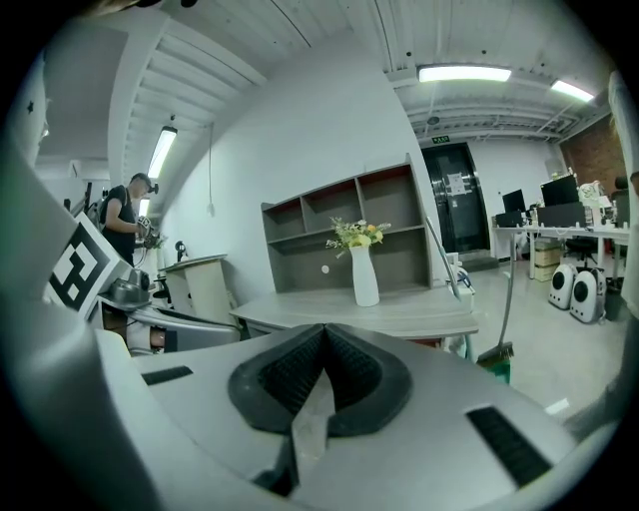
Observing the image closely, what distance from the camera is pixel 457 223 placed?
8.219 feet

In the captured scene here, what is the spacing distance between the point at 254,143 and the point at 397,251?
143.9cm

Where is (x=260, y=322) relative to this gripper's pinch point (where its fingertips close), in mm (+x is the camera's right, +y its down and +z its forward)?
(-250, 247, 471)

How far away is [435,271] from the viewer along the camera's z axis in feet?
2.108

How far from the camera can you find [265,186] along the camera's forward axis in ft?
3.552

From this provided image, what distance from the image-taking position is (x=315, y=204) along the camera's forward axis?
0.896m

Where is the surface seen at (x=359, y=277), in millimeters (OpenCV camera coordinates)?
(151, 101, 571)

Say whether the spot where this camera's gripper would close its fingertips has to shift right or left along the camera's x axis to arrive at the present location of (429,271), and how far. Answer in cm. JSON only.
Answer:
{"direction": "right", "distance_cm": 48.2}

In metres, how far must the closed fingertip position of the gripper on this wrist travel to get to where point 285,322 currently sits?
0.502

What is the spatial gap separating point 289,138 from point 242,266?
115.9 cm

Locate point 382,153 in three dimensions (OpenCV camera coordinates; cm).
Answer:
(33.0, -52.9, 69.0)

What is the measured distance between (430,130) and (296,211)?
3.242 m

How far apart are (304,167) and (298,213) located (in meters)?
0.309

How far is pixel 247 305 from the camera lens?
2.604ft

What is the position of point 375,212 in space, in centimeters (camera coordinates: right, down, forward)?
(28.6, -20.8, 74.8)

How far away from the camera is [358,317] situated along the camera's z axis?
48.8 centimetres

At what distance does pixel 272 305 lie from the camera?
2.450ft

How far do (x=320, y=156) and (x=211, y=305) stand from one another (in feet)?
4.370

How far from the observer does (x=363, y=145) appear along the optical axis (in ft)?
2.385

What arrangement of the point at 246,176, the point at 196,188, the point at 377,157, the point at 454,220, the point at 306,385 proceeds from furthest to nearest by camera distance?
the point at 454,220, the point at 196,188, the point at 246,176, the point at 377,157, the point at 306,385

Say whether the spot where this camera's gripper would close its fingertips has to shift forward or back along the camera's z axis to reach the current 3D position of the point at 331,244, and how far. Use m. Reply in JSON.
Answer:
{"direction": "forward", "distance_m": 0.517}

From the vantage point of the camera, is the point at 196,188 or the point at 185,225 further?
the point at 185,225

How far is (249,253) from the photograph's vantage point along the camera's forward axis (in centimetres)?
124.4

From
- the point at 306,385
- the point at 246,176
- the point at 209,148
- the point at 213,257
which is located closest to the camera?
the point at 306,385

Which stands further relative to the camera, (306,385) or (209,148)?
(209,148)

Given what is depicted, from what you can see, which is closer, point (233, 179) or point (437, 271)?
point (437, 271)

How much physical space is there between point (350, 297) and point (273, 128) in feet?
4.526
